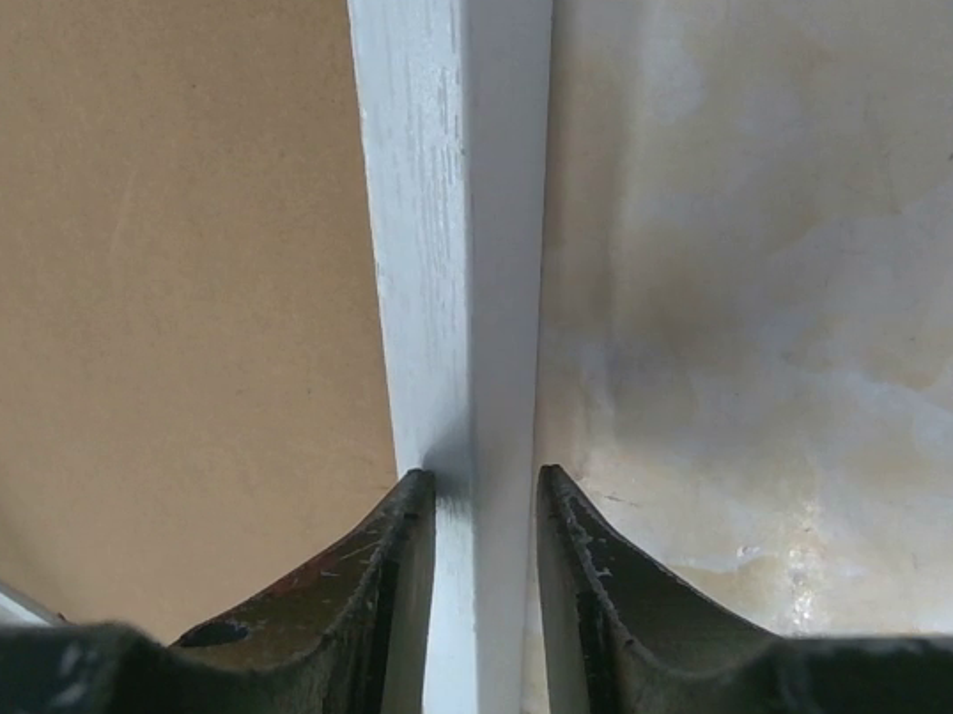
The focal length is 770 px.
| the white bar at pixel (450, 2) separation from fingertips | 8.5 cm |
